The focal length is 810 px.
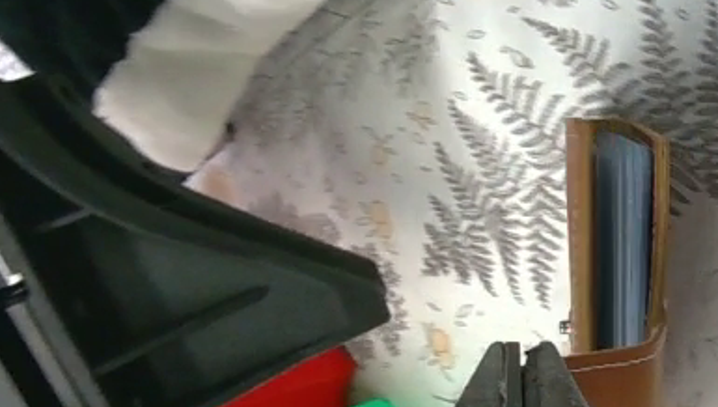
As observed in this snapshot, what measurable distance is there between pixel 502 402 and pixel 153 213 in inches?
5.81

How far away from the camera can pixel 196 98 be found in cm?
33.4

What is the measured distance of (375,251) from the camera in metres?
0.350

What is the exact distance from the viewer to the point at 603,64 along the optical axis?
9.47 inches

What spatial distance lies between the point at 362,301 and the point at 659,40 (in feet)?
0.377

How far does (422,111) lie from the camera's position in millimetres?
312

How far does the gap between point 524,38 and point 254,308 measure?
0.400ft

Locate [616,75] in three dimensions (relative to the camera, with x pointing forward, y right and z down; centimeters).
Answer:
(23.7, 7.7, -3.9)

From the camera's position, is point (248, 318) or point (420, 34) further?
point (420, 34)

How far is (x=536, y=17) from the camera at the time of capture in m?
0.260

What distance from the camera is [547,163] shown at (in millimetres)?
264

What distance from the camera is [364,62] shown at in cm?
33.7

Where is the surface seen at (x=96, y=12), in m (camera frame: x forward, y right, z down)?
(0.303, -0.087, -0.064)

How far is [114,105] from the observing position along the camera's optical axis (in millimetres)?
336

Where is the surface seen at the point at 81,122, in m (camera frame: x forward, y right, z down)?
(0.259, -0.079, -0.023)

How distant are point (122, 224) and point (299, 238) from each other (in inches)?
2.25

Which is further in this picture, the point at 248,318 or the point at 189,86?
the point at 189,86

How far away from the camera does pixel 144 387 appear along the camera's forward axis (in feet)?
0.780

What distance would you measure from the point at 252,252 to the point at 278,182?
6.70 inches

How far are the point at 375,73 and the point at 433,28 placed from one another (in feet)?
0.128

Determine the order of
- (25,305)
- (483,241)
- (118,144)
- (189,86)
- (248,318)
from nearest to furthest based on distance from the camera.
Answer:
(25,305) → (248,318) → (118,144) → (483,241) → (189,86)

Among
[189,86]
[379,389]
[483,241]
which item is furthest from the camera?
[379,389]

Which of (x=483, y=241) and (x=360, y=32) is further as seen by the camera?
(x=360, y=32)
